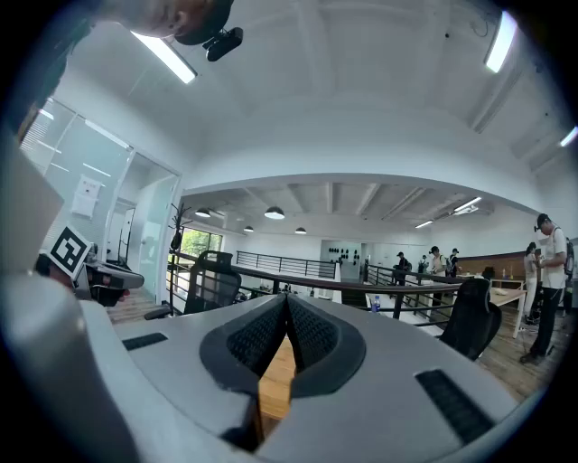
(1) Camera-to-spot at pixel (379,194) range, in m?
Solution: 4.1 m
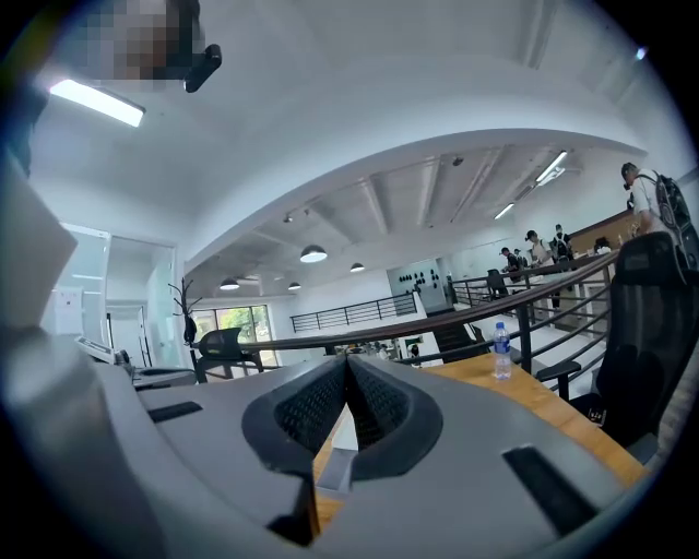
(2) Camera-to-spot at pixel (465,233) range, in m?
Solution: 5.5 m
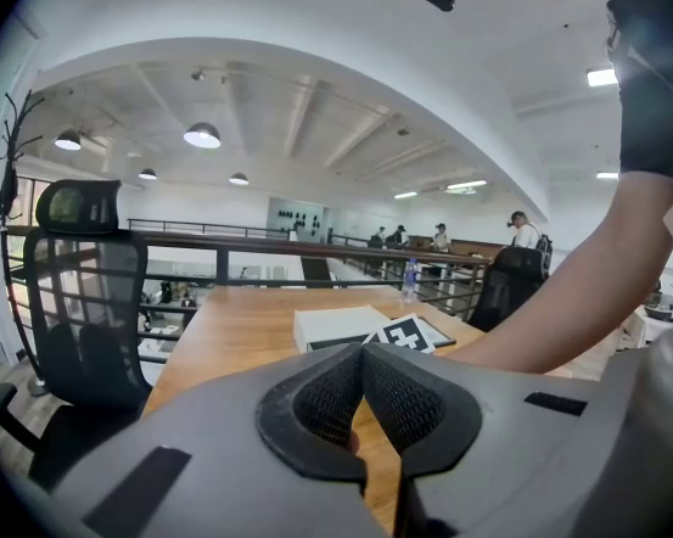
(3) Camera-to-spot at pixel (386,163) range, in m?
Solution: 4.7 m
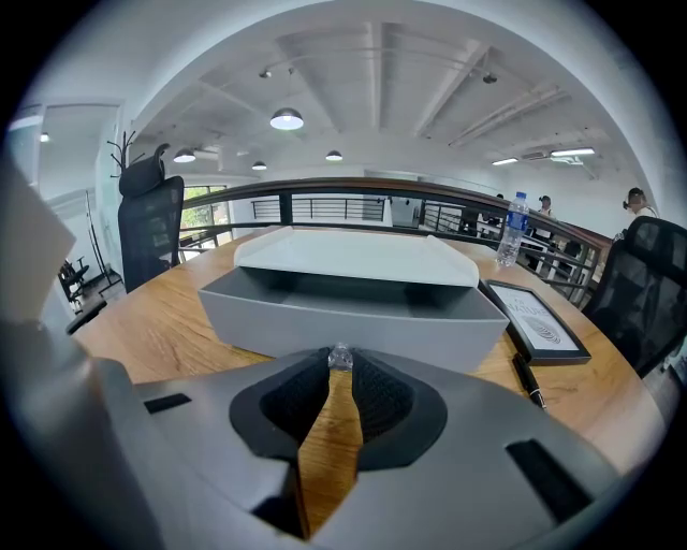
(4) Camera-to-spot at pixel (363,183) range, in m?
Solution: 0.7 m
